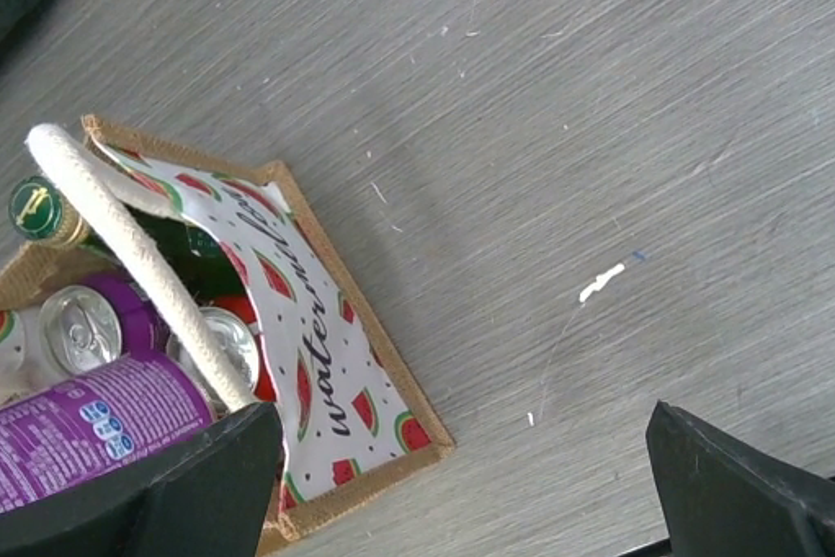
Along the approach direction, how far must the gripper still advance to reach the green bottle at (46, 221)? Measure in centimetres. About 10.9 centimeters
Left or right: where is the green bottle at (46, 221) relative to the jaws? Left
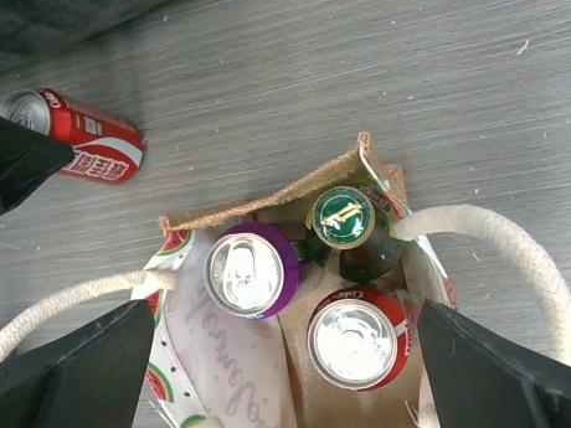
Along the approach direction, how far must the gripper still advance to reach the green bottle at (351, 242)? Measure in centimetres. About 6.1 centimeters
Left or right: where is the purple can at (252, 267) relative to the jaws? Left
